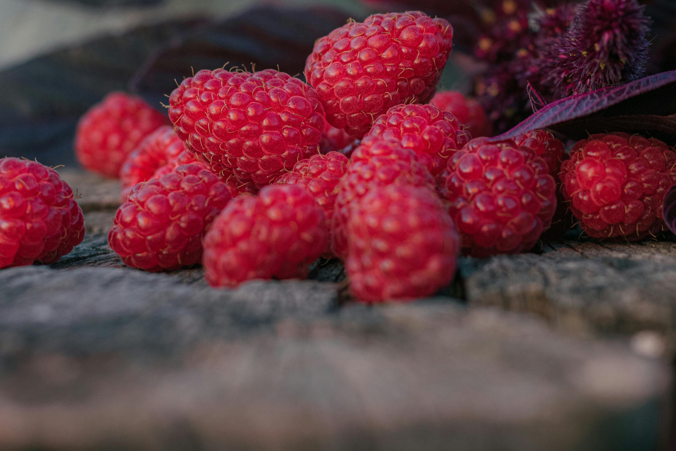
I'd like to know the width of the raspberry @ (247, 122). Use a full sentence.

From the image, the width of the raspberry @ (247, 122) is estimated at 1.7cm.

Please estimate how far the cluster of raspberries @ (317, 173) lies from the raspberry @ (247, 122). Use a full sentence.

The distance from the cluster of raspberries @ (317, 173) to the raspberry @ (247, 122) is 1.4cm.

